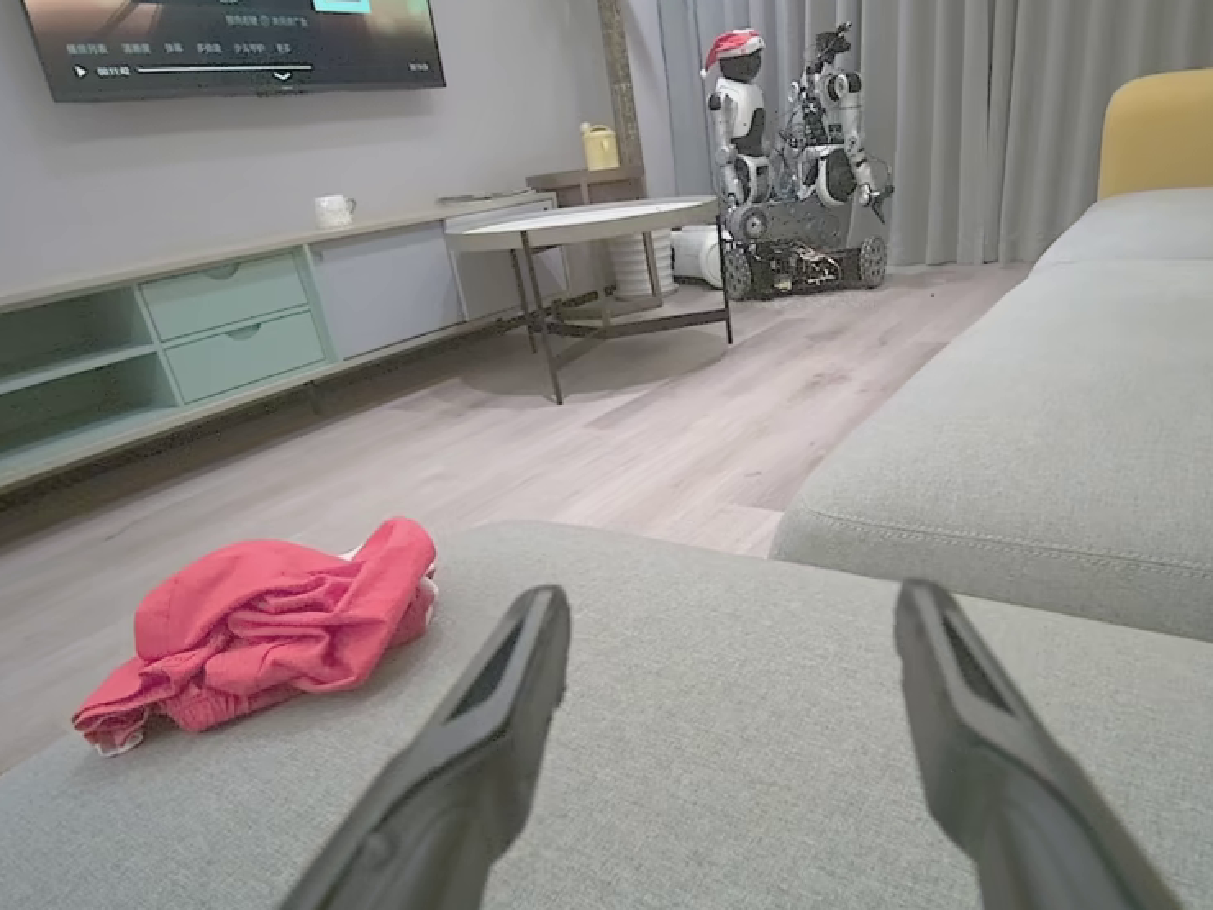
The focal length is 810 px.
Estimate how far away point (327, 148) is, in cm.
244.4
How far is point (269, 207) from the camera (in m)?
2.323
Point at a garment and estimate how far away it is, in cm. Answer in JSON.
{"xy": [271, 623], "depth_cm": 43.2}
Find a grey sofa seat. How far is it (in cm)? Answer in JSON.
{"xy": [1182, 456], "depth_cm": 62.2}
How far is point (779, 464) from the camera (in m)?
1.671
